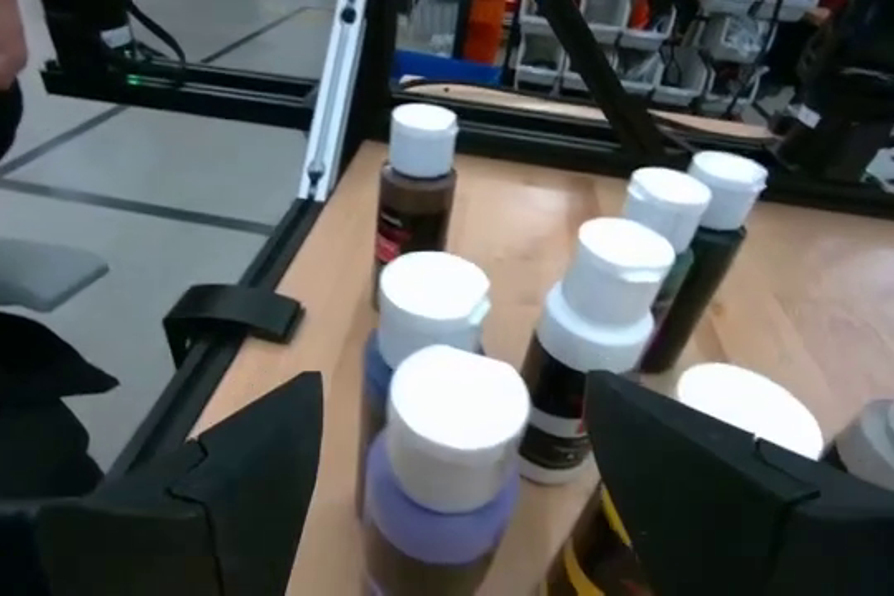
Edge to edge, how wide is the white cap at (457, 414)?
24 millimetres

Depth to the white cap at (457, 414), please.
98 millimetres

